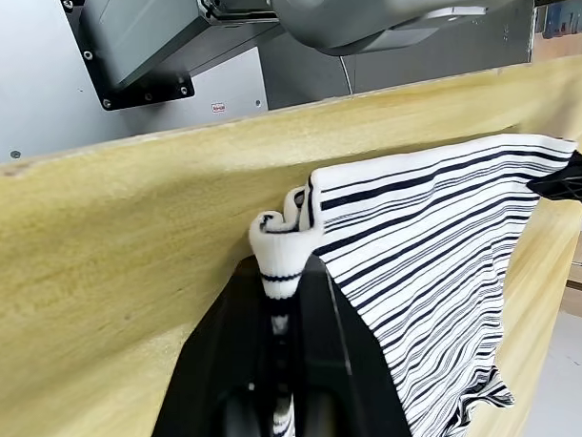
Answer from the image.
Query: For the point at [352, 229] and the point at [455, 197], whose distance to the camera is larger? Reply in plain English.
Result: Out of the point at [352, 229] and the point at [455, 197], the one further from the camera is the point at [455, 197].
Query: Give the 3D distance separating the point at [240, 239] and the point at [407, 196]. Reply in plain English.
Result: Measured point to point, the point at [240, 239] and the point at [407, 196] are 0.082 meters apart.
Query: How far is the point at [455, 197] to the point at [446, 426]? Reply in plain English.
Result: distance from the point at [455, 197] to the point at [446, 426] is roughly 0.209 meters
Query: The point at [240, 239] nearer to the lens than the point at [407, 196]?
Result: yep
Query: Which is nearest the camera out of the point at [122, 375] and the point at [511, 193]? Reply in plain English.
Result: In this photo, of the point at [122, 375] and the point at [511, 193], the one closer to the camera is the point at [122, 375].
